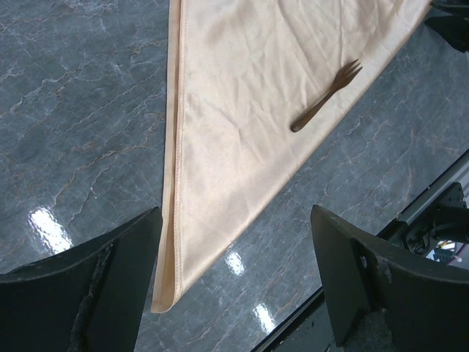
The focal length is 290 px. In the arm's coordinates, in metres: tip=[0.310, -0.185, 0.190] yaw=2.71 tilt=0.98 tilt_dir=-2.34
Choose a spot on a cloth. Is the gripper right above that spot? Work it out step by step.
Cloth: at (251, 62)
Going straight down, the gripper lands at: (164, 197)
Gap right in the picture ≈ 0.107 m
Gap up in the picture ≈ 0.165 m
Picture right, in the arm's axes = (cos(yaw), sin(yaw)) = (cos(2.71), sin(2.71)) = (-0.908, 0.418)
Picture up, in the arm's axes = (-sin(yaw), cos(yaw)) = (-0.418, -0.908)
Move = gap right × picture right + gap up × picture up = 0.107 × (-0.908, 0.418) + 0.165 × (-0.418, -0.908) = (-0.166, -0.105) m
Target = tip + move = (0.310, -0.185) + (-0.166, -0.105) = (0.144, -0.290) m
Length of the move = √((-0.166)² + (-0.105)²) = 0.196 m
Lined up (within 0.02 m)? 0.196 ≥ 0.02, so no
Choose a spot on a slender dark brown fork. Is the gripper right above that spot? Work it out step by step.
Slender dark brown fork: at (350, 70)
Going straight down, the gripper lands at: (164, 197)
Gap right in the picture ≈ 0.277 m
Gap up in the picture ≈ 0.185 m
Picture right, in the arm's axes = (cos(yaw), sin(yaw)) = (cos(2.71), sin(2.71)) = (-0.908, 0.418)
Picture up, in the arm's axes = (-sin(yaw), cos(yaw)) = (-0.418, -0.908)
Move = gap right × picture right + gap up × picture up = 0.277 × (-0.908, 0.418) + 0.185 × (-0.418, -0.908) = (-0.329, -0.052) m
Target = tip + move = (0.310, -0.185) + (-0.329, -0.052) = (-0.019, -0.237) m
Length of the move = √((-0.329)² + (-0.052)²) = 0.333 m
Lined up (within 0.02 m)? 0.333 ≥ 0.02, so no
